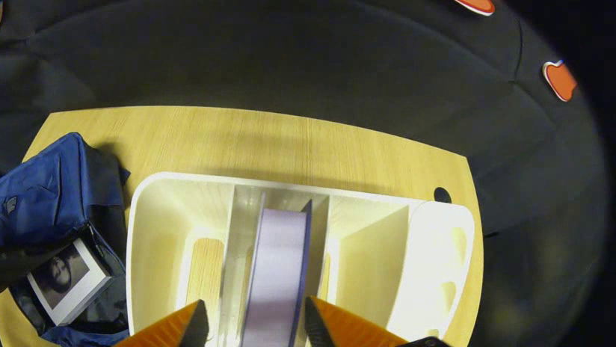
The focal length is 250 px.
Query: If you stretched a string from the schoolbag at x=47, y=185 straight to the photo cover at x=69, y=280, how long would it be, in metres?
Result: 0.162
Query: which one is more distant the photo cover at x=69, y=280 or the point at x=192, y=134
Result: point at x=192, y=134
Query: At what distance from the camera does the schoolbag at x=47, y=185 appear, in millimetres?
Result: 187
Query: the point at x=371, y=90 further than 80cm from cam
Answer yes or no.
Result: No
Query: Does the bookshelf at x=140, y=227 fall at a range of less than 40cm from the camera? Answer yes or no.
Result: Yes
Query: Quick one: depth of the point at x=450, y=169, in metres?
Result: 0.512
